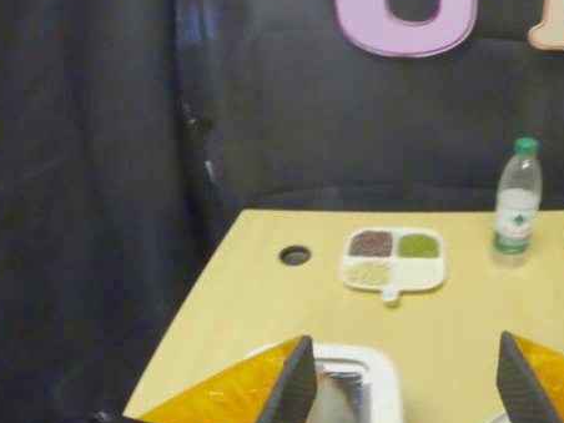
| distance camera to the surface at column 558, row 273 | 20.6 in |
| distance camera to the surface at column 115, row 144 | 28.8 in |
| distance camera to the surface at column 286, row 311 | 22.9 in |
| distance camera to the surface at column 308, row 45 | 29.9 in |
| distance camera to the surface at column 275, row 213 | 33.8 in |
